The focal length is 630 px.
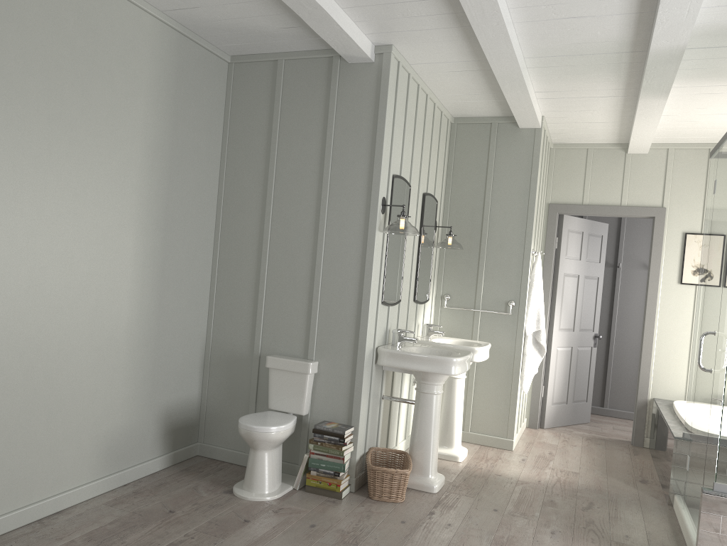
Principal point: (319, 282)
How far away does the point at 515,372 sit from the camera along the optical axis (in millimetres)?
5231

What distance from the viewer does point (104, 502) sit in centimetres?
342

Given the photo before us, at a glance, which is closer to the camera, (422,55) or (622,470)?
(422,55)

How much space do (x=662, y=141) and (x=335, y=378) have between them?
12.9 ft

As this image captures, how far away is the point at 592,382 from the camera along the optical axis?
21.6 feet

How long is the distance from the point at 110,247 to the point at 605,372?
5809 millimetres

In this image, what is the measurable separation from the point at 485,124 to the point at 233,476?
11.6 feet

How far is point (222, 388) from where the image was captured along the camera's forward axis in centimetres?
433

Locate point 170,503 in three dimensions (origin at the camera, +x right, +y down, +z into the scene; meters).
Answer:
(-0.83, 1.23, 3.49)

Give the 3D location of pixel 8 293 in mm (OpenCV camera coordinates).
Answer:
(-1427, 48, 2881)

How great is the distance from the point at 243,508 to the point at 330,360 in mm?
1039

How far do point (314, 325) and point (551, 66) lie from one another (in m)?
2.24

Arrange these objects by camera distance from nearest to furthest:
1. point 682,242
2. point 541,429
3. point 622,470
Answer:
point 622,470 → point 682,242 → point 541,429

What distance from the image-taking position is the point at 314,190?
4.07 meters

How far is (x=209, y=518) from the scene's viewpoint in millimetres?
3336

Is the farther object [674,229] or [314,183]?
[674,229]

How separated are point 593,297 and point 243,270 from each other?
403cm

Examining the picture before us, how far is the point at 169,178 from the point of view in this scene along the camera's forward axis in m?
3.86

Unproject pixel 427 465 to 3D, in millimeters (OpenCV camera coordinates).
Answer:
(698, 1187, 4086)

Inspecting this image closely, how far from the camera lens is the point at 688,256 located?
5.62 m

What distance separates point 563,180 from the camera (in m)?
6.07

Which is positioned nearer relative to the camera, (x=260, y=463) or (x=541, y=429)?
(x=260, y=463)

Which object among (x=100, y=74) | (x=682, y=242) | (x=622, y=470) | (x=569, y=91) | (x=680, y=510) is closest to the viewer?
(x=100, y=74)
